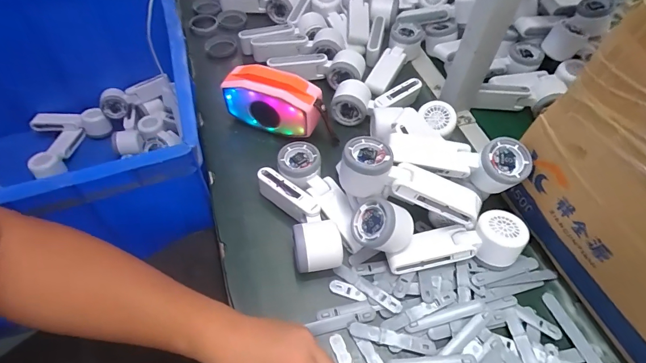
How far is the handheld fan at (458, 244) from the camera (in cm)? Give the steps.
Edges: (386, 253), (526, 245)
Real size ≈ 17.2 cm
Apparent size = √((526 − 386)² + (253 − 245)²) = 140 px
Focal length ≈ 360 px
Depth = focal length × real size ÷ apparent size = 360 × 17.2 ÷ 140 = 44.2 cm
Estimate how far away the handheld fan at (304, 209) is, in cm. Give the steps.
Edges: (270, 168), (320, 271)
Real size ≈ 15.0 cm
Apparent size = √((320 − 270)² + (271 − 168)²) = 114 px
Depth = focal length × real size ÷ apparent size = 360 × 15.0 ÷ 114 = 47.4 cm
